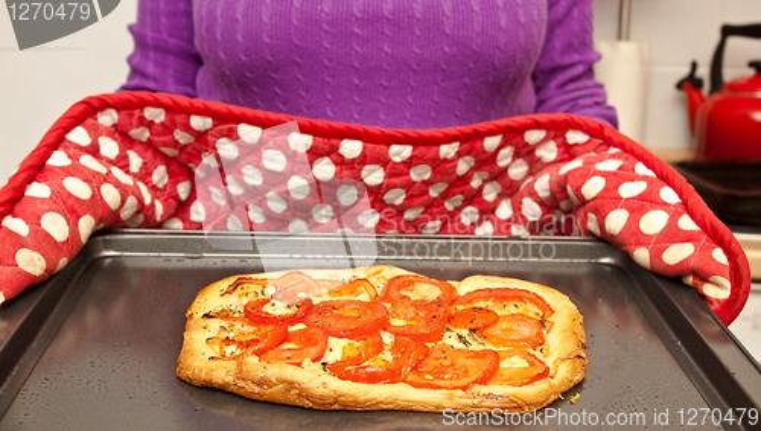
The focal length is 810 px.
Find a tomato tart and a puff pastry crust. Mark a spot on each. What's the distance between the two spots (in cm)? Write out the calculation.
Tomato tart: pixel (384, 341), depth ≈ 51.6 cm
Puff pastry crust: pixel (375, 396), depth ≈ 46.2 cm
Difference across the image ≈ 2.3 cm
Depth difference = 51.6 − 46.2 = 5.4 cm
Distance = √(difference across the image² + depth difference²) = √(2.3² + 5.4²) = 5.9 cm
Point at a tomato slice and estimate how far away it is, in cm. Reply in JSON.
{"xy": [504, 300], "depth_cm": 54.8}
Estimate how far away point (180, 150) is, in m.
0.627
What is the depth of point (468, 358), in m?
0.494
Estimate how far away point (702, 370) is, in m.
0.488
